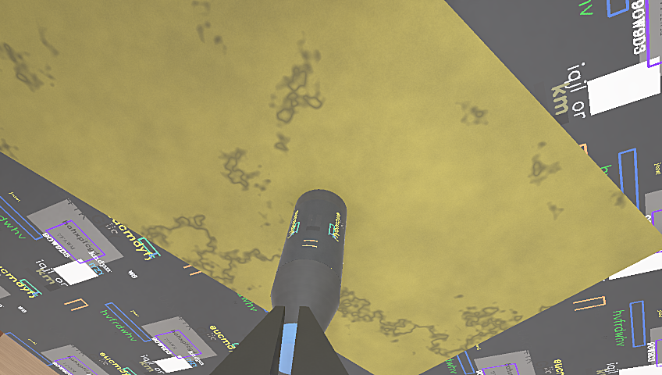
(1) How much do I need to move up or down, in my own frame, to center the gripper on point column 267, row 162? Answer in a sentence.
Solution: The vertical component of point column 267, row 162's offset from the gripper axis, in the wrist image, is 0.6 inches up.
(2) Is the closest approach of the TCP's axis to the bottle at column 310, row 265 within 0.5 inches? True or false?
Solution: false
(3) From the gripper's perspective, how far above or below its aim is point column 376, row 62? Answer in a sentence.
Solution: In the wrist camera image, the vertical offset of point column 376, row 62 from the gripper's pointing line is 3.6 inches up.
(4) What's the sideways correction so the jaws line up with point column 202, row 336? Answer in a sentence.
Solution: The horizontal offset in the image from the tool tip to point column 202, row 336 is 5.1 inches to the left.
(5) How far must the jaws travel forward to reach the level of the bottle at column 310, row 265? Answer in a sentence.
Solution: Only counting the approach direction, the bottle at column 310, row 265 is forward of the fingertip plane by 3.4 inches.
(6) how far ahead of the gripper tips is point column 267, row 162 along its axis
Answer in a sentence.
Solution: For the fingertips to be even with point column 267, row 162, the arm must advance 6.7 inches.
